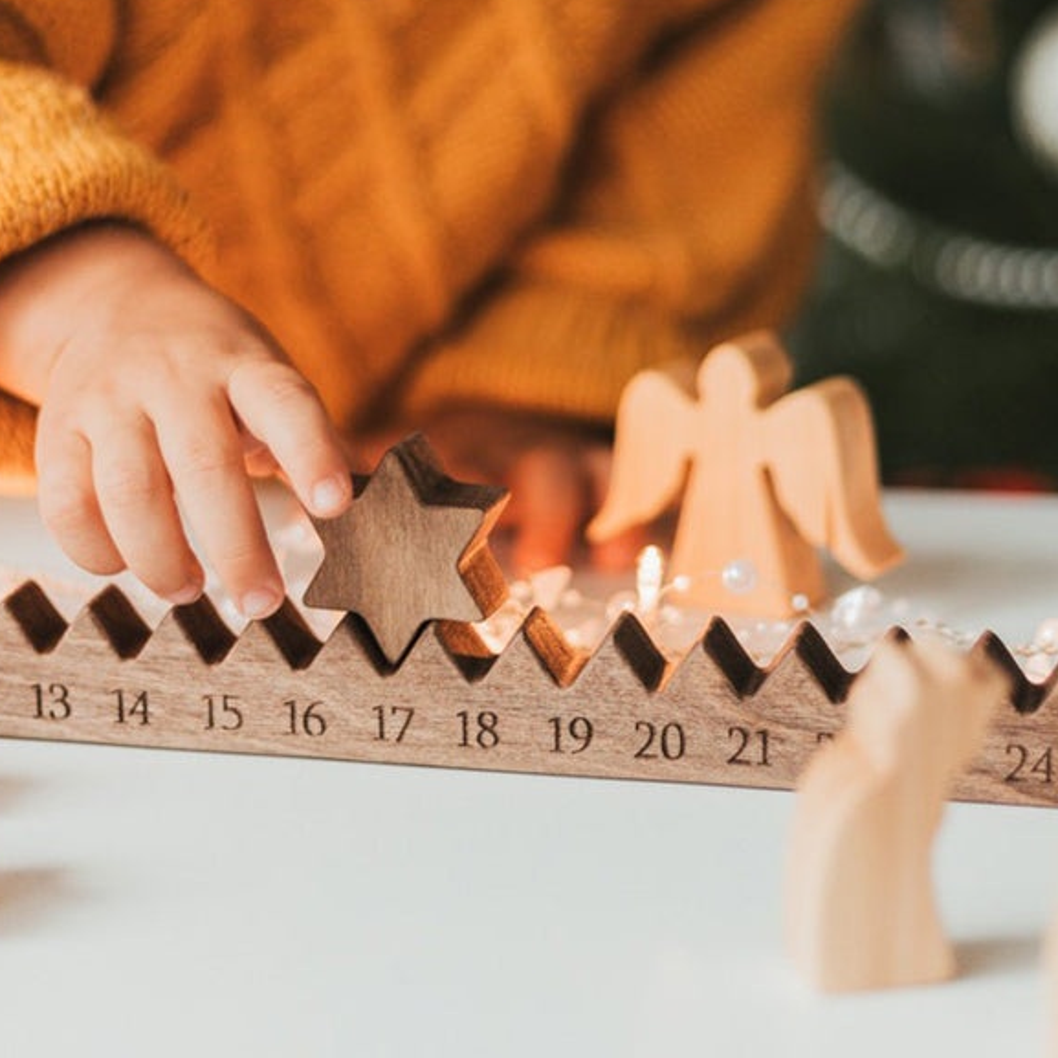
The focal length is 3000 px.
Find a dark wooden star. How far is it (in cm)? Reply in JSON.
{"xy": [411, 549], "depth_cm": 69.8}
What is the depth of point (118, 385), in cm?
74.9
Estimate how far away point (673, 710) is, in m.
0.689
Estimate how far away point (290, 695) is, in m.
0.707
